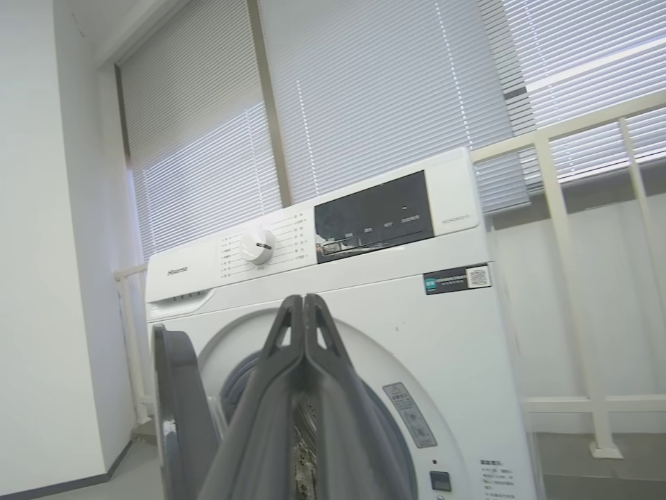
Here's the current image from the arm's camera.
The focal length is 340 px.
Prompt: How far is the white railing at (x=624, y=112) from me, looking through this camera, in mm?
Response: Roughly 892 mm from the viewpoint.

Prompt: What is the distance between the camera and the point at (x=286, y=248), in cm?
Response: About 46.0 cm.

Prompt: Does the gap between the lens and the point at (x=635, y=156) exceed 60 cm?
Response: Yes.

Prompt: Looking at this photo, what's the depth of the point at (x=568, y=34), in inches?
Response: That's 39.0 in.

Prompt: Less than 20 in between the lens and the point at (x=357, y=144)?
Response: No.

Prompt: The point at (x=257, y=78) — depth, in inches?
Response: Close to 57.9 in.

